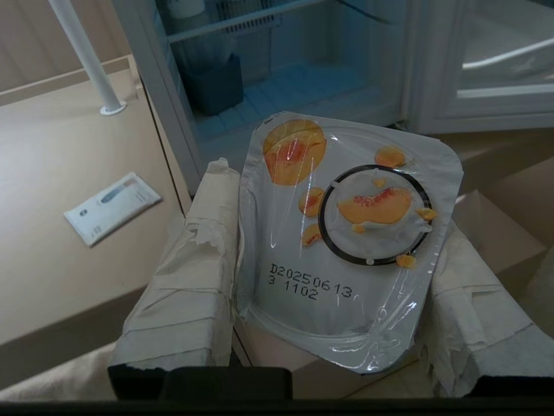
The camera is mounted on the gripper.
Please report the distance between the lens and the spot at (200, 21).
I'd say 54.6 cm.
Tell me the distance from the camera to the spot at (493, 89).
Approximately 55.0 cm.
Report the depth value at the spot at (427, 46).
About 48.2 cm from the camera.
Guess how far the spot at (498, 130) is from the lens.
Estimated at 59.2 cm.
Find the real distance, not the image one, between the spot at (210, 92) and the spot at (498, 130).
Roughly 46.3 cm.
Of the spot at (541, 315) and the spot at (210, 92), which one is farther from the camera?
The spot at (541, 315), I'd say.
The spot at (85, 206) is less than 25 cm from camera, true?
No.
